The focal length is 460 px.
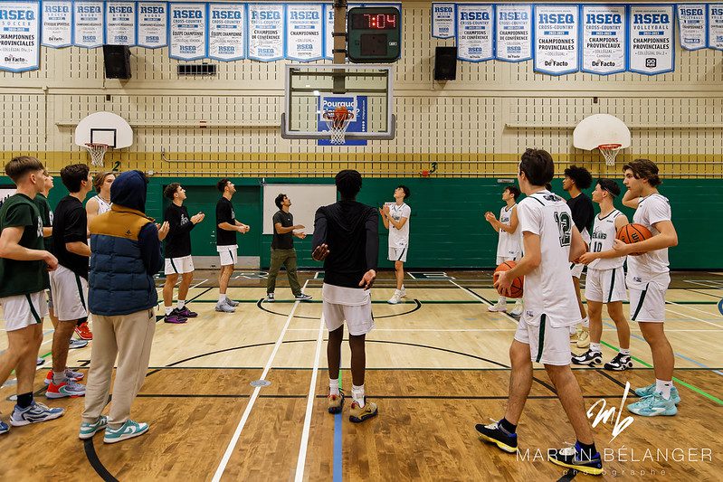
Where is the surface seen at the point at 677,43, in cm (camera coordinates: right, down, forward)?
(862, -538, 1255)

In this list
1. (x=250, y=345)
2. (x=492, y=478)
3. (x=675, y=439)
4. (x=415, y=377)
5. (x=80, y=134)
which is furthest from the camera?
(x=80, y=134)

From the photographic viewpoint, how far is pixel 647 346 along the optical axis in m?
5.51

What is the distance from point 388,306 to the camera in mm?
7965

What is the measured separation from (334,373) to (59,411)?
2.10 meters

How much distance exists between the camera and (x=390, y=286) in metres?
10.3

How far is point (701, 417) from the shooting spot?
3535 mm

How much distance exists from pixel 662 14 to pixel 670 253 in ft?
21.4

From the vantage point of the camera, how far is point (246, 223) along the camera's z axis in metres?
12.8

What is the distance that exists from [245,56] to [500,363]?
1092 cm

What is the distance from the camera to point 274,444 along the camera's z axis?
307cm

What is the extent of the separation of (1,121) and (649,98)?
694 inches

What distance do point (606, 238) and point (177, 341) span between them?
504cm

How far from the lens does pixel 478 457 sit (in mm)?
2932

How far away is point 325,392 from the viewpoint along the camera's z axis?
4023 millimetres

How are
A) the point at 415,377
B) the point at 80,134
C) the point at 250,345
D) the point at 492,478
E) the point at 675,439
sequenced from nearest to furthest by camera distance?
the point at 492,478, the point at 675,439, the point at 415,377, the point at 250,345, the point at 80,134

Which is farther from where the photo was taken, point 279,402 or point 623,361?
point 623,361

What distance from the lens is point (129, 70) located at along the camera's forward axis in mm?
12430

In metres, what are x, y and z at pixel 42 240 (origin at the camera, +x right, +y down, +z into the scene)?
(-2.39, -0.01, 3.44)

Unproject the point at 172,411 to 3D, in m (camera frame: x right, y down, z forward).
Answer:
(-1.47, 1.33, 3.58)

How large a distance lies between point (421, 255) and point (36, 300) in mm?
10366

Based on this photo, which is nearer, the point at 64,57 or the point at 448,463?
the point at 448,463

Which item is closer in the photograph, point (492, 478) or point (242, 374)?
point (492, 478)
